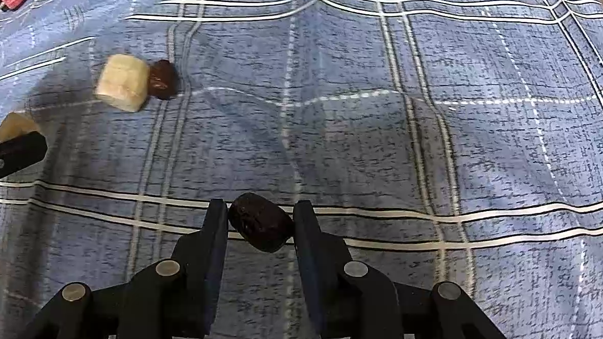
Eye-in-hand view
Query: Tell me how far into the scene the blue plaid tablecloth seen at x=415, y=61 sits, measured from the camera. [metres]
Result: Somewhere near 0.168 meters.
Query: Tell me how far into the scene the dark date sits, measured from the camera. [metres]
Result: Somewhere near 0.113 meters.
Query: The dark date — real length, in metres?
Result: It comes to about 0.026 meters.
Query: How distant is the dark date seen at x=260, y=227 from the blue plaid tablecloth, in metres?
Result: They're about 0.132 meters apart.
